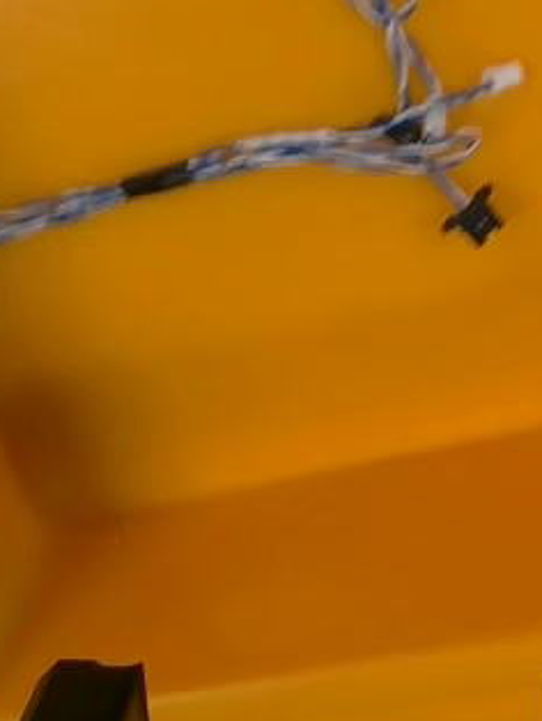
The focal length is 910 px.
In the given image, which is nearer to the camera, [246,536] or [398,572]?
[398,572]

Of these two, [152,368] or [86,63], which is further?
[152,368]

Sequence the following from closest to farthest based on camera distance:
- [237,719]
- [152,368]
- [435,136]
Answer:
[435,136] < [237,719] < [152,368]

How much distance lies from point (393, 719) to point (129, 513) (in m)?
0.102

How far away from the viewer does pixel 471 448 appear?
0.834 feet

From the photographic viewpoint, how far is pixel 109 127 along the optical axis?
0.217 metres

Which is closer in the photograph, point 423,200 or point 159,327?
point 423,200

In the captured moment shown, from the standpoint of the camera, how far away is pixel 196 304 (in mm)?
242

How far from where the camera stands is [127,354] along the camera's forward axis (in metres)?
0.254

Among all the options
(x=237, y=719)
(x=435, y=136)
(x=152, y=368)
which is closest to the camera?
(x=435, y=136)

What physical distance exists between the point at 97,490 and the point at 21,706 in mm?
63

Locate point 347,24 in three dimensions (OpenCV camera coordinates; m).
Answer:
(0.017, -0.075, 0.196)

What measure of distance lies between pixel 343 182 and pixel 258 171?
0.021 m

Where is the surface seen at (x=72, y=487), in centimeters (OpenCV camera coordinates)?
(-5.9, 3.7, 28.3)

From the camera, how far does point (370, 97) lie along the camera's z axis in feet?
0.669

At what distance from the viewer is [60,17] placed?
0.205 metres

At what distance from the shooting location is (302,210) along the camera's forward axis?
8.77 inches

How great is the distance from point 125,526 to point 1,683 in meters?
0.053

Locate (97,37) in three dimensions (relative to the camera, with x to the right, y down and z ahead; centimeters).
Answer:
(-4.0, -7.5, 20.6)

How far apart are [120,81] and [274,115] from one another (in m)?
0.037

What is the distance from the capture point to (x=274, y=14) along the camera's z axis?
0.647 ft

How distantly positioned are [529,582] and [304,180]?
10.9cm

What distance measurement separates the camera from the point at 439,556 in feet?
0.760
